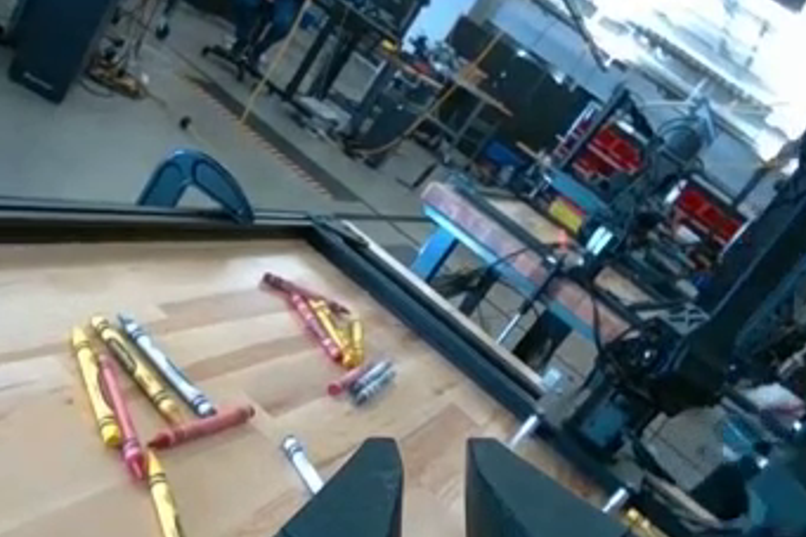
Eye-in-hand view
Q: If the yellow crayon @ [105, 412] were slid sideways to the farther side edge of the photo, which edge would it reach, left or right?
A: left
B: right
A: B
Q: Which way, right or left, should you tell someone standing behind the camera and facing the same way to turn so the grey crayon @ [135, 330] is straight ahead?
A: right
B: left
A: B
